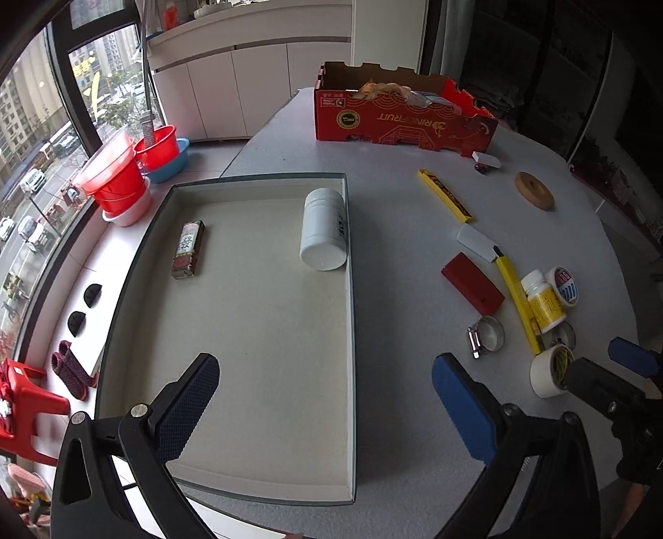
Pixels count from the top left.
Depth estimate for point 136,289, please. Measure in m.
0.207 m
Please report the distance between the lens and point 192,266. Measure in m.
0.222 m
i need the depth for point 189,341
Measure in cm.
19.1 cm
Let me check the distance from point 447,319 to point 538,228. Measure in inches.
9.5 in
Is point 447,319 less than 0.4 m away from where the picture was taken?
Yes
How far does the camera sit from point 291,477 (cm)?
14.4 cm
